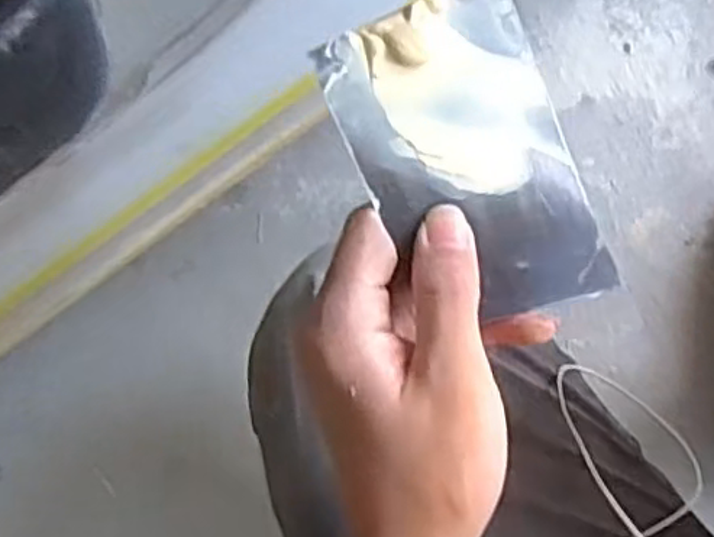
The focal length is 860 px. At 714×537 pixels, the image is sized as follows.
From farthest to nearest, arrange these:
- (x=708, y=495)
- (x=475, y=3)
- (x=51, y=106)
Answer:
(x=708, y=495), (x=51, y=106), (x=475, y=3)

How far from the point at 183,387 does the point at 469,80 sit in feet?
1.587

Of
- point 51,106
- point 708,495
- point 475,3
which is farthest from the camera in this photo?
point 708,495

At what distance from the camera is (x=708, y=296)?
0.700 meters

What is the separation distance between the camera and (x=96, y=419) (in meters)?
0.706

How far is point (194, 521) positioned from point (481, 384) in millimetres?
485

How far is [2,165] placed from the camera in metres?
0.410

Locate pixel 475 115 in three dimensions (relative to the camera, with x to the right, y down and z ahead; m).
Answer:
(0.042, -0.054, 0.298)

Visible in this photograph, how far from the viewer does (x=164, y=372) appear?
2.323ft

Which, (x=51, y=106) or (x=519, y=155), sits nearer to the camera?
(x=519, y=155)

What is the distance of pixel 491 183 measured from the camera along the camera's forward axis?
30.3 cm

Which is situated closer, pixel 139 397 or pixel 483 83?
pixel 483 83

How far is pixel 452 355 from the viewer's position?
276mm

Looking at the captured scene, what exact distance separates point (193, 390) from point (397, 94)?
0.479 m

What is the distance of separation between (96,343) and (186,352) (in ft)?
0.238

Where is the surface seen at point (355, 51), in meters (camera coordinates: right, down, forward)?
(-0.001, -0.072, 0.282)

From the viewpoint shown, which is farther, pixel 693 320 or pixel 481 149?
pixel 693 320

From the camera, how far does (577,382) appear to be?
0.481m

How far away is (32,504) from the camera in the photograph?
71.4 cm

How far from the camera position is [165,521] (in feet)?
2.305

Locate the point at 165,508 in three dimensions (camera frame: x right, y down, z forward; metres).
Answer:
(-0.156, 0.195, 0.703)

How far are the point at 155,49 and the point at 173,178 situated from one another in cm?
7.1

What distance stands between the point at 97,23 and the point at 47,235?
0.111 metres
